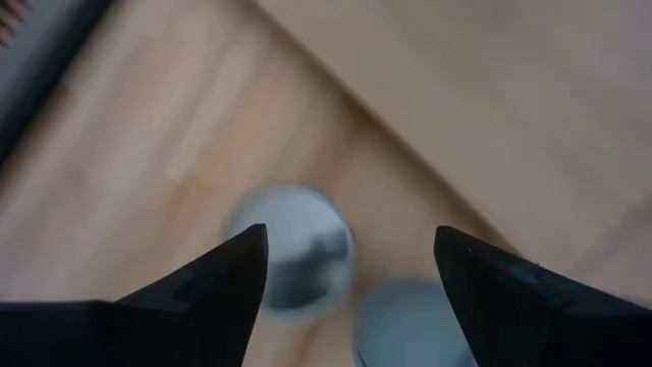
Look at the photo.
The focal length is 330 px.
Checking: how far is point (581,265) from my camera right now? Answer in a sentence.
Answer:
The range from the camera to point (581,265) is 19.9 centimetres.
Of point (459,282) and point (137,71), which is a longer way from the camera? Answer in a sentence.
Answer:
Ranking point (459,282) and point (137,71) by depth, the farther comes out as point (137,71).
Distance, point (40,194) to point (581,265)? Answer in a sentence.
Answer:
The Euclidean distance from point (40,194) to point (581,265) measures 41.7 centimetres.
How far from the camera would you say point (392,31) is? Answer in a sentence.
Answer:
The distance between the lens and point (392,31) is 23.8 centimetres.
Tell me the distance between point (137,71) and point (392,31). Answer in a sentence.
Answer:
Point (137,71) and point (392,31) sit about 23.0 centimetres from each other.
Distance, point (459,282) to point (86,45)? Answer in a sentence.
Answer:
The actual distance between point (459,282) and point (86,45) is close to 37.8 centimetres.
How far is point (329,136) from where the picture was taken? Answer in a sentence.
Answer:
Seen from the camera, point (329,136) lies at a depth of 27.4 centimetres.
